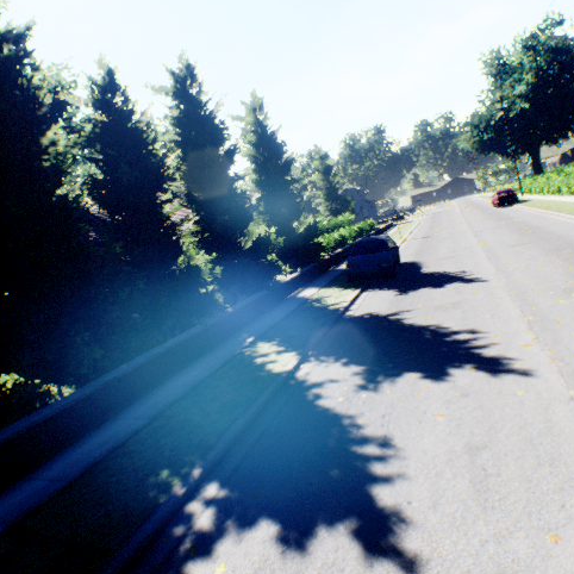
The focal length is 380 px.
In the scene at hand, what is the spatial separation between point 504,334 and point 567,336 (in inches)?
37.9

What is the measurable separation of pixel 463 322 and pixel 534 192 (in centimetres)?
4279

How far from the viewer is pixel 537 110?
2401 inches

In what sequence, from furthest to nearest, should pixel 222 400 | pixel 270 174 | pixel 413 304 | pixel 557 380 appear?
pixel 270 174, pixel 413 304, pixel 222 400, pixel 557 380

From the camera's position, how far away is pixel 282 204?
70.6ft

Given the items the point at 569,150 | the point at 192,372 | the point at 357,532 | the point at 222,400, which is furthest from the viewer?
the point at 569,150

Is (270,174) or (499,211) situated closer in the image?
(270,174)

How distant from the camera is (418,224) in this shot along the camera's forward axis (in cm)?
4417

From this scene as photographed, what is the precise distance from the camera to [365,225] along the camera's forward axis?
1493 inches

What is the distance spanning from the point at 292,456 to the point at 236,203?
1178 cm

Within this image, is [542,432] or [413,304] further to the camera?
[413,304]

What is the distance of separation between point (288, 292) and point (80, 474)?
39.2 feet

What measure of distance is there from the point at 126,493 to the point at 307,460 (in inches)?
93.3

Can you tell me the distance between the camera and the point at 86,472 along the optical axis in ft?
19.1

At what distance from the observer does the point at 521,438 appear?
15.0 ft

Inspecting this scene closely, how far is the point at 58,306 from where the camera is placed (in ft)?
26.7

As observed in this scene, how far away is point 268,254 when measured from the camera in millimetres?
15916

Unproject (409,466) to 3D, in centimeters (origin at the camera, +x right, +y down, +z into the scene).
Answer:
(134, 197, 454)

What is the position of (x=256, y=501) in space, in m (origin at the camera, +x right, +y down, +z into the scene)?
(-0.36, 2.40, 4.54)

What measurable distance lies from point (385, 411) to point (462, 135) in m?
75.2

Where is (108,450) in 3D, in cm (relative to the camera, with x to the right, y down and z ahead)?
(-295, 266, 637)

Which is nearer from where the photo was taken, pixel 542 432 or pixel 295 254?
pixel 542 432

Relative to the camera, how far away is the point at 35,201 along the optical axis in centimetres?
777
